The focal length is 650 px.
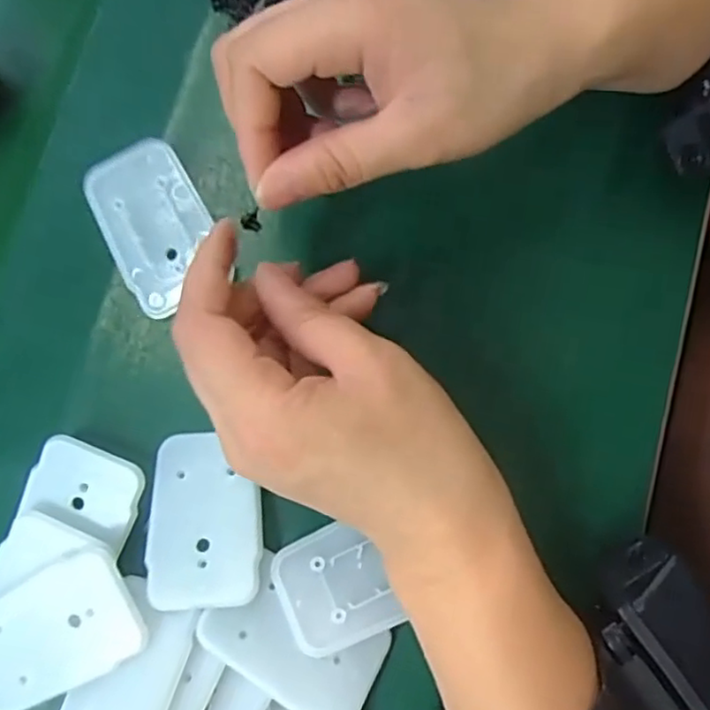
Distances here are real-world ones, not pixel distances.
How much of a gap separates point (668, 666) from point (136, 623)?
188 millimetres

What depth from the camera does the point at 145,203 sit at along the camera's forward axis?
0.278m

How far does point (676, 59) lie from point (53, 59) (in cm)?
27.6

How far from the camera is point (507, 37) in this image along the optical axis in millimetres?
207

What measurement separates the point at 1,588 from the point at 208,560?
78 millimetres

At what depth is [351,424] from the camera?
0.189 m

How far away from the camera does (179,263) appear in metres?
0.281

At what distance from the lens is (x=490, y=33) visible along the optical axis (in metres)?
0.206

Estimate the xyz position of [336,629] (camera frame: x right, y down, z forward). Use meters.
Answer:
(-0.007, 0.105, 0.249)

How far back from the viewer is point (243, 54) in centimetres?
20.2

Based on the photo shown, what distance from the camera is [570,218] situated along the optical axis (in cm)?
30.3

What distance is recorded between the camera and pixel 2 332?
28.9 cm

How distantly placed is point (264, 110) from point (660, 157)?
17.2 cm

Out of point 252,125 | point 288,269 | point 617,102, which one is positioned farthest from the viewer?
point 617,102

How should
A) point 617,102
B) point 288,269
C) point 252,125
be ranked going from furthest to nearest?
1. point 617,102
2. point 288,269
3. point 252,125

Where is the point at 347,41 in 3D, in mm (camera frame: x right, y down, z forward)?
(-2, -96, 197)

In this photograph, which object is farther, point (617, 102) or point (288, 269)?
point (617, 102)

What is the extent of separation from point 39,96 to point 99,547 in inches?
8.34

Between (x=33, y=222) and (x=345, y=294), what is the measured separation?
0.505 ft

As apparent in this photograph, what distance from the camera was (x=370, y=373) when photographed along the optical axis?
0.657ft

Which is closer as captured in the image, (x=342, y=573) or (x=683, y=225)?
(x=342, y=573)

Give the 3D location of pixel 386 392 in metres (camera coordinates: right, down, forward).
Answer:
(0.010, 0.011, 0.197)

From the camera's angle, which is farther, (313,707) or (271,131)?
(313,707)
